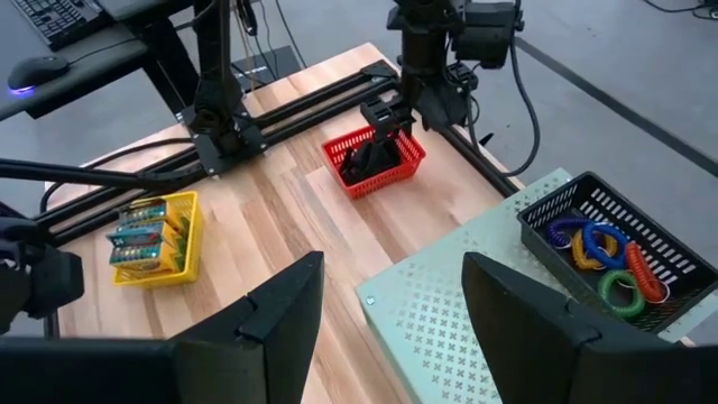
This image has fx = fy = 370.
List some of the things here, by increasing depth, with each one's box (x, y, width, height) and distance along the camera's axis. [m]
black plastic basket: [518, 172, 200, 161]; 0.354 m
green coiled ring: [598, 270, 47, 49]; 0.366 m
red coiled ring: [626, 241, 44, 63]; 0.369 m
blue coiled ring: [582, 222, 46, 47]; 0.392 m
green perforated metal plate: [357, 169, 361, 235]; 0.398 m
yellow coiled ring: [572, 230, 46, 40]; 0.399 m
battery pack: [110, 241, 75, 35]; 0.508 m
battery pack: [107, 221, 79, 31]; 0.512 m
battery pack: [119, 198, 67, 38]; 0.543 m
yellow plastic basket: [113, 192, 90, 96]; 0.598 m
black computer mouse: [8, 56, 62, 35]; 0.789 m

